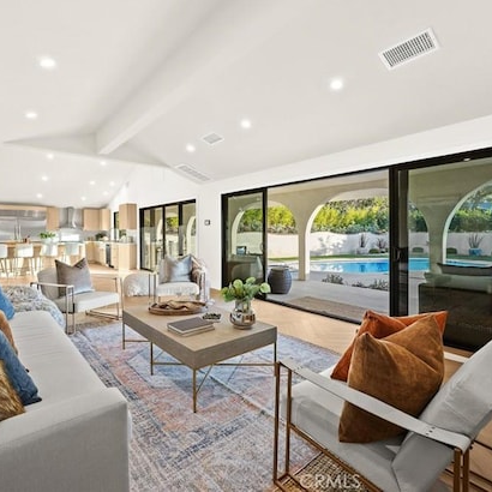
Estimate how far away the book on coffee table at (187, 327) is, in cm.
247.3
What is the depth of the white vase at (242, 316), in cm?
255.3
